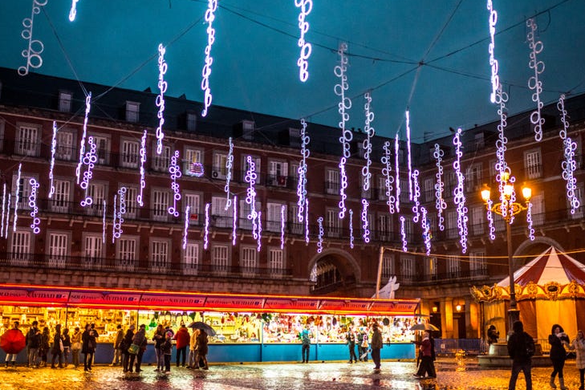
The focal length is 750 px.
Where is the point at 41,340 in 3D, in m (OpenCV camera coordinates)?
(-7.59, 4.40, 22.95)

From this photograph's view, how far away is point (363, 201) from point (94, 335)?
1030 inches

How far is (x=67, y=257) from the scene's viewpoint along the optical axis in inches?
1505

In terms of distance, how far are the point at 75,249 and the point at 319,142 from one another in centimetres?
1660

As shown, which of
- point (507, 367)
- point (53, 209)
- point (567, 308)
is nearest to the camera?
point (507, 367)

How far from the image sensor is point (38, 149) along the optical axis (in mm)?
38144

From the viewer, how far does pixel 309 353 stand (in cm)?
2794

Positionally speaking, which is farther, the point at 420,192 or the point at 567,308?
the point at 420,192

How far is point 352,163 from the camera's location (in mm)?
46938

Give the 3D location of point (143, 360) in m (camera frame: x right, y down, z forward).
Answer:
(-5.00, 5.54, 25.43)

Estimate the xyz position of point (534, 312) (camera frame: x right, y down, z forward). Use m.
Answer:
(9.93, 4.83, 31.04)

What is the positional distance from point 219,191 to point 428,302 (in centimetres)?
1637

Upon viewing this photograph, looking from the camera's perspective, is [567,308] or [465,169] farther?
[465,169]

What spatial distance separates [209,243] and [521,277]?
62.5 feet

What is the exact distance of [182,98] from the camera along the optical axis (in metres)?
45.7

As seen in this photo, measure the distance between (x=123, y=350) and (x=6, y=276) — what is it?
17941 mm

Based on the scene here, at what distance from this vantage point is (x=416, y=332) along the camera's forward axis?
29.4 metres

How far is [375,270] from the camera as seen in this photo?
46694 millimetres

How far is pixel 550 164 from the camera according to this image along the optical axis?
41.4m

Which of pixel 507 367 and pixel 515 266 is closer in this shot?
pixel 507 367

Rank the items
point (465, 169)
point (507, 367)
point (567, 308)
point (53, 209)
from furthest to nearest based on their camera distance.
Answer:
point (465, 169) → point (53, 209) → point (567, 308) → point (507, 367)

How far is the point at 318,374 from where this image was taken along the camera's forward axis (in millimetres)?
20634

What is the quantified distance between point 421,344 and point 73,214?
24245 millimetres
